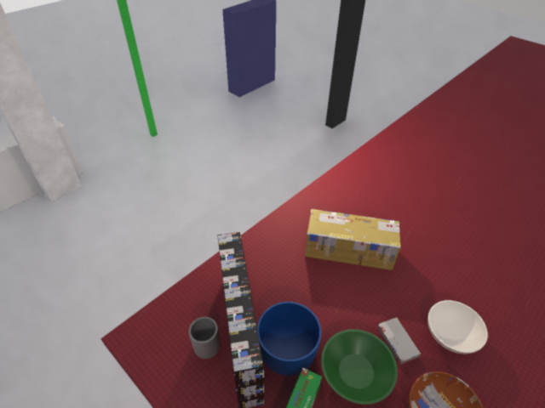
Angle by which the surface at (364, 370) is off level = 0°
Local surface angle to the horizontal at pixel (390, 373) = 44°
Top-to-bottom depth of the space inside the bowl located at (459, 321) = 3.2 cm
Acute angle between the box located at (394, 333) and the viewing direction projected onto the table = 21°
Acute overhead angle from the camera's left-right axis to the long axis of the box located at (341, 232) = 11°
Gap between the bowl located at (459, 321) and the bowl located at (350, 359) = 8.4 cm
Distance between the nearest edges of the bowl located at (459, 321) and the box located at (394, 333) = 3.4 cm
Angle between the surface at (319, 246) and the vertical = 0°
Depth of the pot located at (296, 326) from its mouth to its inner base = 6.1 cm
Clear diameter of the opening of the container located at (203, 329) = 4.0 cm
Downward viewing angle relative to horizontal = 44°
